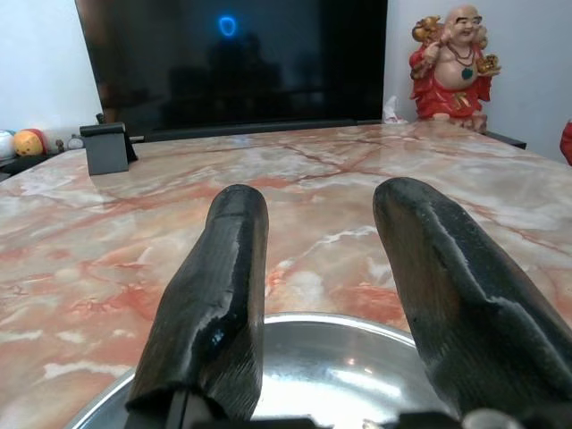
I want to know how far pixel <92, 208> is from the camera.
around 46.0 centimeters
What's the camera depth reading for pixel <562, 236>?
around 32.3 centimeters
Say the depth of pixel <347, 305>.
around 25.1 centimeters
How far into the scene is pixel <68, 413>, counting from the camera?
around 18.9 centimeters
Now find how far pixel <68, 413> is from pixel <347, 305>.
around 17.4 centimeters
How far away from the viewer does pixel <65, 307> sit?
around 27.1 centimeters
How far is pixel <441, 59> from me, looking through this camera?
around 126.0 centimeters
